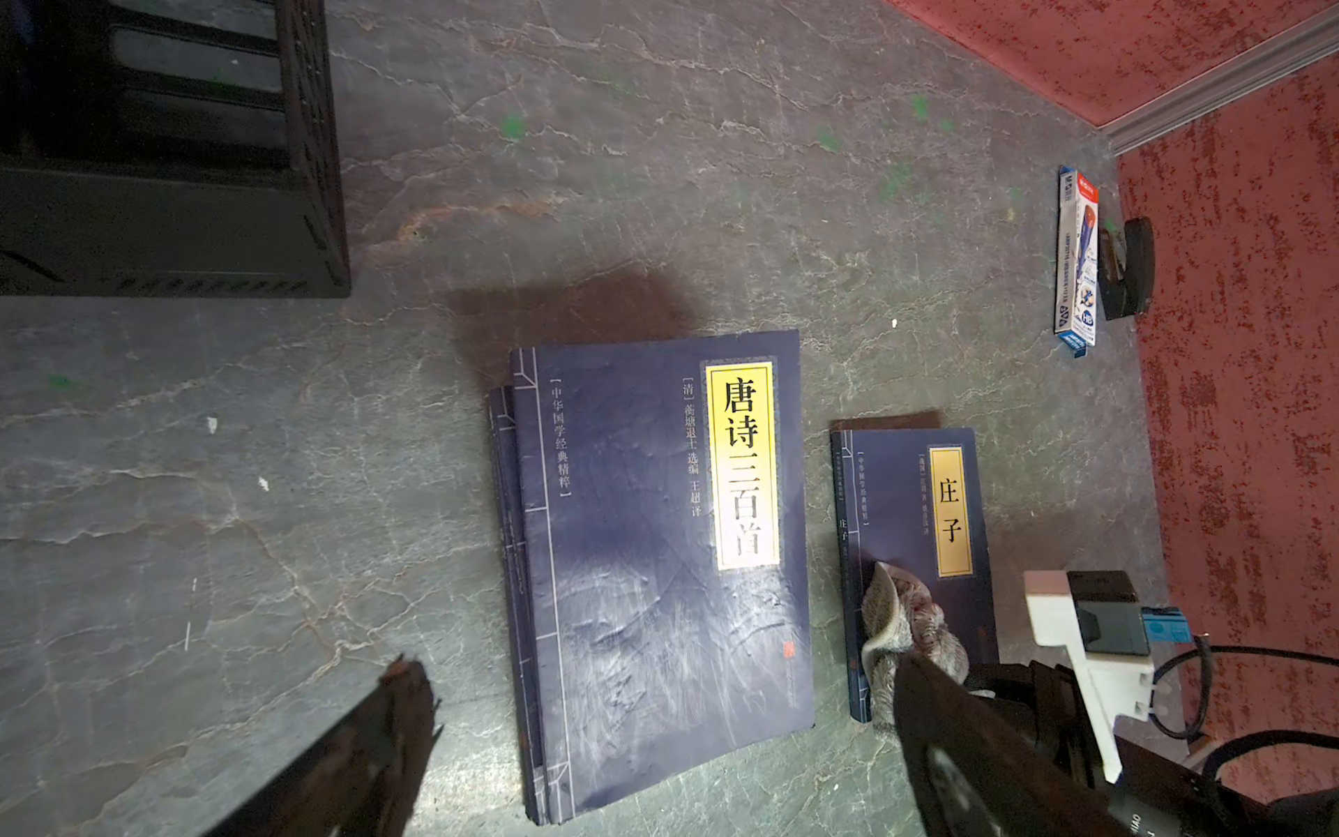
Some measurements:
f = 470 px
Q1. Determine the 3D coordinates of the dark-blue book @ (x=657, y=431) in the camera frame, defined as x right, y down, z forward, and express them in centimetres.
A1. (-0.3, 0.7, 21.6)

